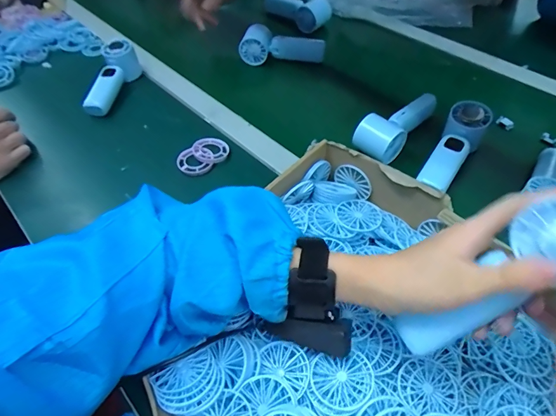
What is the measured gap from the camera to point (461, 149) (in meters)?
0.511

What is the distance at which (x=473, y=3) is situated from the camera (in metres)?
0.815

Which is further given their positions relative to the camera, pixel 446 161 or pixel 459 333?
pixel 446 161

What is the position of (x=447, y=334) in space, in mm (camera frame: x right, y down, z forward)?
(124, 93, 281)

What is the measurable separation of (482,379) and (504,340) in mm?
41

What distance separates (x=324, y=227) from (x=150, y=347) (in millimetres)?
211

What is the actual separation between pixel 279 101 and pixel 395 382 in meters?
0.673

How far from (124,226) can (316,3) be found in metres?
0.689

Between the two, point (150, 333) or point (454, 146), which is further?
point (454, 146)

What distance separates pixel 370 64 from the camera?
3.482ft

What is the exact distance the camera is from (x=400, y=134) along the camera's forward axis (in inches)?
20.42

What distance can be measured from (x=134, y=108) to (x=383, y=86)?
30.12 inches

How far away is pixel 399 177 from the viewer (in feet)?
1.368

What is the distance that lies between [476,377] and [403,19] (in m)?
0.718

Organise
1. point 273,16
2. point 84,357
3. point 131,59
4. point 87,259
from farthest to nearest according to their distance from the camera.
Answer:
point 273,16, point 131,59, point 87,259, point 84,357

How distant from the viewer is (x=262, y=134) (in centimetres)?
62.8

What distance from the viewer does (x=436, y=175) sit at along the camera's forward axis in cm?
50.8

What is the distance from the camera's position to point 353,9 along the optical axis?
2.825 feet

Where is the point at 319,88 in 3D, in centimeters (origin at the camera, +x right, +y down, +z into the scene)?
(10.1, -29.2, 93.4)

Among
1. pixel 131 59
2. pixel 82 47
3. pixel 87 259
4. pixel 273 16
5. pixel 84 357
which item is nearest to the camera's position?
pixel 84 357

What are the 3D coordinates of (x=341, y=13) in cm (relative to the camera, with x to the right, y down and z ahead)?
(14.3, -44.3, 86.8)

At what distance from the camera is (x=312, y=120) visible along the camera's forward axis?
985 mm
